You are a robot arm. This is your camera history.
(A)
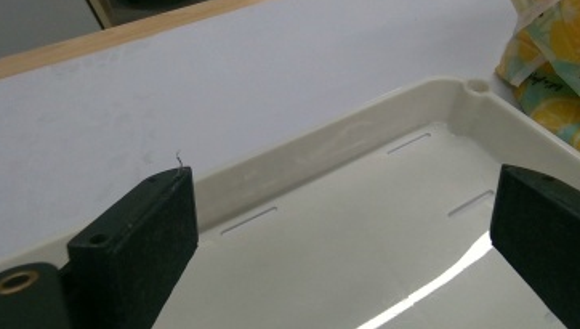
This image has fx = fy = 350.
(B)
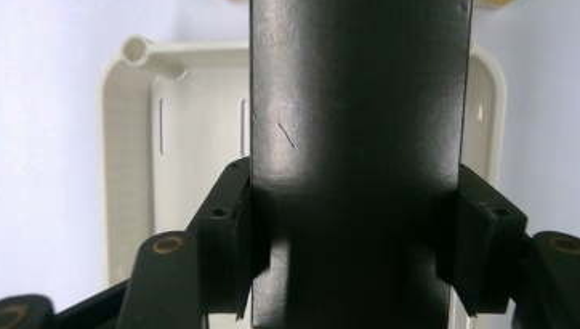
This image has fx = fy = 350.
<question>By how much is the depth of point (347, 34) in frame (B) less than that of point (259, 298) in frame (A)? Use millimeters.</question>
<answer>97 millimeters</answer>
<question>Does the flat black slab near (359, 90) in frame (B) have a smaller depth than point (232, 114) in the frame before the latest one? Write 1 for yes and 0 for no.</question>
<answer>1</answer>
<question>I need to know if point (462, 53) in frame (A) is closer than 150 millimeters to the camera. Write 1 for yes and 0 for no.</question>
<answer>0</answer>
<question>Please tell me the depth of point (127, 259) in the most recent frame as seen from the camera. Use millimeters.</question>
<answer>219 millimeters</answer>
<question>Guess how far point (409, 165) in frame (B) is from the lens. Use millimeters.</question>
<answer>80 millimeters</answer>
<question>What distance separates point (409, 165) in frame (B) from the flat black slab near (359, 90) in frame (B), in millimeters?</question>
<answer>21 millimeters</answer>
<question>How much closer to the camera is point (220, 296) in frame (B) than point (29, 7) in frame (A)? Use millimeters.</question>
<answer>1008 millimeters</answer>
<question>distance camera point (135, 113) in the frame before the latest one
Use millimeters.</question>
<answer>277 millimeters</answer>
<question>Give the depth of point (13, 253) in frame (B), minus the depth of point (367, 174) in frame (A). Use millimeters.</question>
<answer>48 millimeters</answer>
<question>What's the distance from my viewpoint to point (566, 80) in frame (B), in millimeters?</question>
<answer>176 millimeters</answer>
